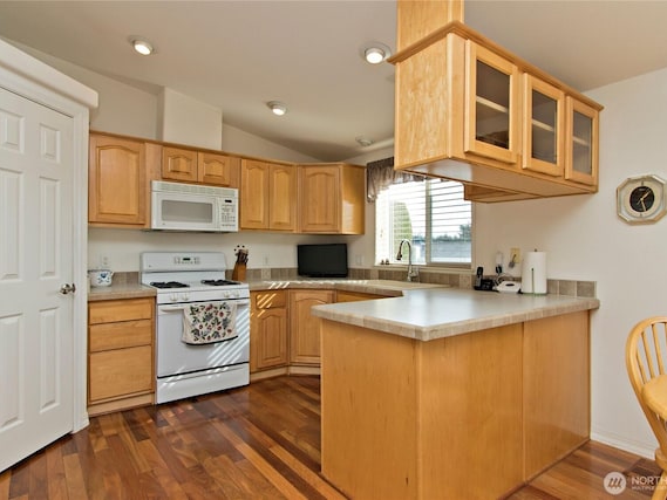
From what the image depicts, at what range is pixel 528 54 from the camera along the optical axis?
216 centimetres

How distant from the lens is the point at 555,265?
2.61 m

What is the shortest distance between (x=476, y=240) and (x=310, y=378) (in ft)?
6.37

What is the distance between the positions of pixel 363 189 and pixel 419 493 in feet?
10.4

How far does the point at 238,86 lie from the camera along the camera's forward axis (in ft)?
10.3

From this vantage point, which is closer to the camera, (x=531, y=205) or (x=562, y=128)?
(x=562, y=128)

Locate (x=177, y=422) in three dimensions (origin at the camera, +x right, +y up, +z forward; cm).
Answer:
(-107, -118, 269)

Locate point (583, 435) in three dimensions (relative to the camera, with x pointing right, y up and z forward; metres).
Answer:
(1.54, -1.14, 2.39)

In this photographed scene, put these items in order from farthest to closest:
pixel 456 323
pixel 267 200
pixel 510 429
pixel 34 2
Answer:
pixel 267 200 > pixel 34 2 > pixel 510 429 > pixel 456 323

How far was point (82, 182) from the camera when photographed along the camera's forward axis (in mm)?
2581

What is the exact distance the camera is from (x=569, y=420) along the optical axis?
228 cm

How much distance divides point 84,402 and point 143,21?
2509 mm

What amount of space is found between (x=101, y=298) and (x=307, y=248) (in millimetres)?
2137

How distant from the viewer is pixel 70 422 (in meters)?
2.49

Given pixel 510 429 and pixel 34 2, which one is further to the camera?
pixel 34 2

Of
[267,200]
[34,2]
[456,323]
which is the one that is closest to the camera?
[456,323]

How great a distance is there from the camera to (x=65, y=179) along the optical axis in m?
2.45

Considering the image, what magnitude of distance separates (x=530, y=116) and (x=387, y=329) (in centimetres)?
128

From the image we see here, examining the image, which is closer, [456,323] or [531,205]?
[456,323]

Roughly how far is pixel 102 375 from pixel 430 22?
2.98 meters

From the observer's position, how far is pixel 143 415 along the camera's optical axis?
2.80 metres

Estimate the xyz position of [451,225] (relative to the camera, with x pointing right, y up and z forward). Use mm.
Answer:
(1035, 215, 3395)

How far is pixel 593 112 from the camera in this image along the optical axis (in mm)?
2361
